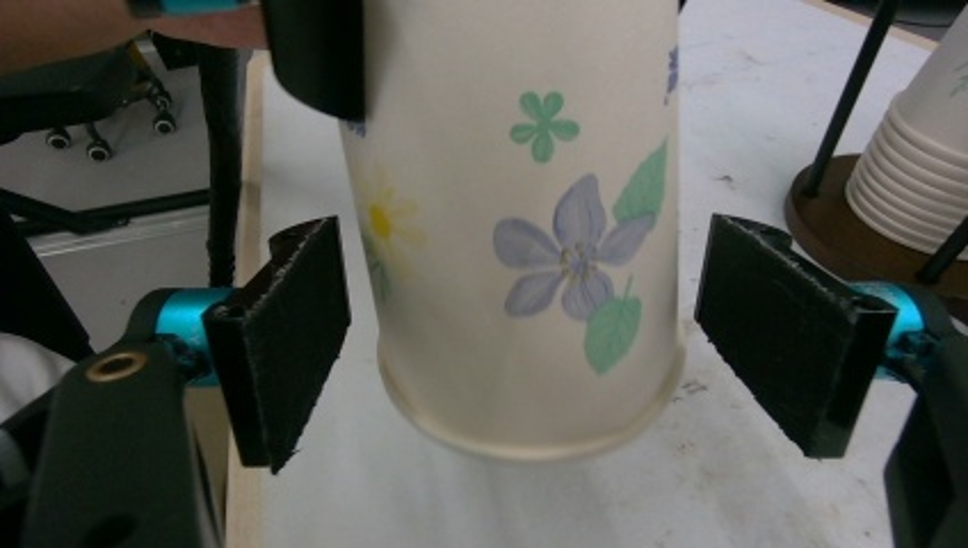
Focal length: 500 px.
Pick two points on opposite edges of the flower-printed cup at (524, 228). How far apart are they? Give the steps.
True span ≈ 6.2 cm
Opposite edges: (361, 232), (676, 226)
Span in the image = sqrt((676 - 361)^2 + (232 - 226)^2) = 315 px
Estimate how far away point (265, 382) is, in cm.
7.4
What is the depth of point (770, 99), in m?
0.344
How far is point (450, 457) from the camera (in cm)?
17.6
